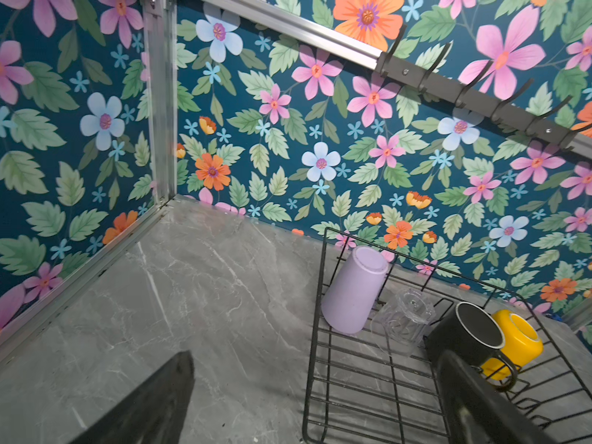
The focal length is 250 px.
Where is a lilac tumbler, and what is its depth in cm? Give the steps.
Location: (349, 299)
Edge pixels: (335, 328), (374, 249)
Span in pixels = √((374 - 335)² + (328 - 249)²) = 88 px
Actual span ≈ 14.5 cm
Distance from the camera = focal length × actual span / span in pixels = 250 × 14.5 / 88 = 41.2 cm
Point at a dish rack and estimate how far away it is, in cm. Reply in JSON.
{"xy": [371, 400], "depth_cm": 38.2}
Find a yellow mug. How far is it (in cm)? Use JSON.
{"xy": [521, 349], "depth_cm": 40.8}
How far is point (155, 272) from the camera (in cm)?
43.7
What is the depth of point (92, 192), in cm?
44.1
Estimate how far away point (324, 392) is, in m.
0.370
